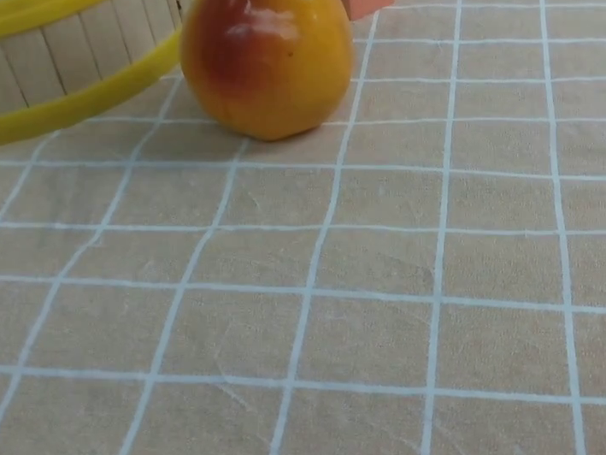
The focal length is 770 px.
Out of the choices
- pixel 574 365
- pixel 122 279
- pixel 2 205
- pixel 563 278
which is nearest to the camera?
pixel 574 365

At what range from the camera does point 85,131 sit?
395 mm

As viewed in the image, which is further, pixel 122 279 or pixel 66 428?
pixel 122 279

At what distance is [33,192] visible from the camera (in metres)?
0.364

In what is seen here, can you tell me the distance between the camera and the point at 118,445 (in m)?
0.257

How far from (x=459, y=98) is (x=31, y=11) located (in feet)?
0.654

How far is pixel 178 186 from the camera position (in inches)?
13.92

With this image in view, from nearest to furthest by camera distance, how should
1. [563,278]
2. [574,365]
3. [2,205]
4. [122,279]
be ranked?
[574,365] → [563,278] → [122,279] → [2,205]

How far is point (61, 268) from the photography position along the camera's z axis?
32.3 centimetres

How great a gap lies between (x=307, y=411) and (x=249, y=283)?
65 mm

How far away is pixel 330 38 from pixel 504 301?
0.140m

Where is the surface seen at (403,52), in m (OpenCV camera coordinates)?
(0.054, -0.095, 0.420)

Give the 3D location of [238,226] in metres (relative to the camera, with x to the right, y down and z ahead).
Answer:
(-0.027, 0.000, 0.328)

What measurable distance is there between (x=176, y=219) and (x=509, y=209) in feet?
0.461

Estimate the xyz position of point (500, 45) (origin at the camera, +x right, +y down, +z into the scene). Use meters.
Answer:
(0.106, -0.098, 0.412)

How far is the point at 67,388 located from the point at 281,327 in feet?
0.246

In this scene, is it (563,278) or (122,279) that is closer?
(563,278)

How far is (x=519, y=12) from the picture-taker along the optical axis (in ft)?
1.432

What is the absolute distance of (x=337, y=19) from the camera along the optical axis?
0.343 m

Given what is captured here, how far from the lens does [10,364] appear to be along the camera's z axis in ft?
0.947

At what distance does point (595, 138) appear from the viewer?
1.123ft

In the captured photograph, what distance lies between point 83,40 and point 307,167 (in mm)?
125

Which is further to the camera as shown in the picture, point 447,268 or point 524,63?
point 524,63
